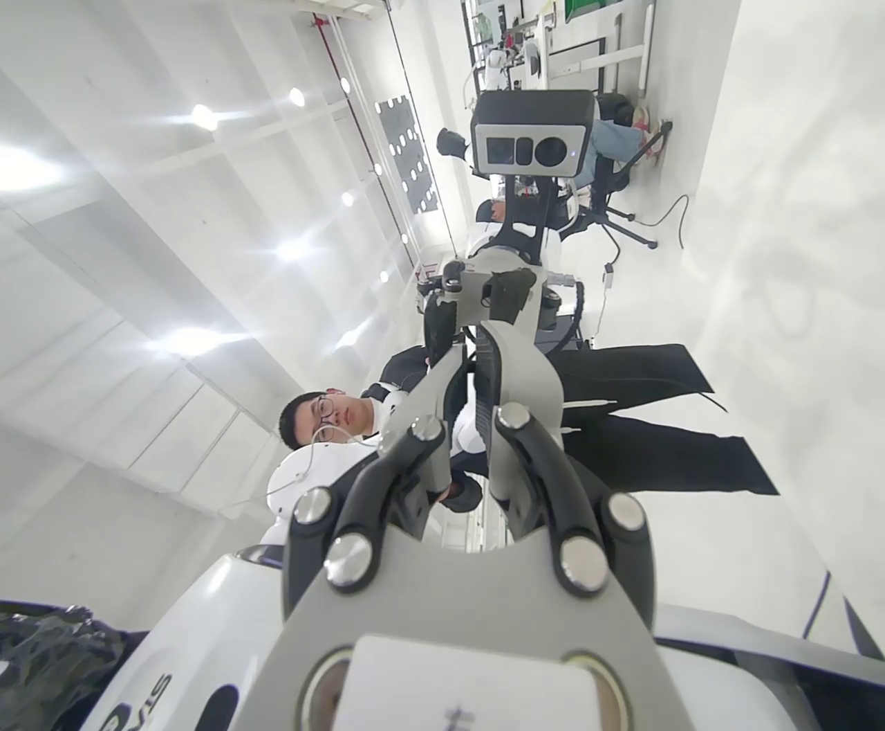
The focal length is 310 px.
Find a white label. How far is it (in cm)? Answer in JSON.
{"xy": [401, 684], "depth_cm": 4.4}
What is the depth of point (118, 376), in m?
2.632
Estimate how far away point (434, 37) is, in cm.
482.9
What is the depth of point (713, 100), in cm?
134.8
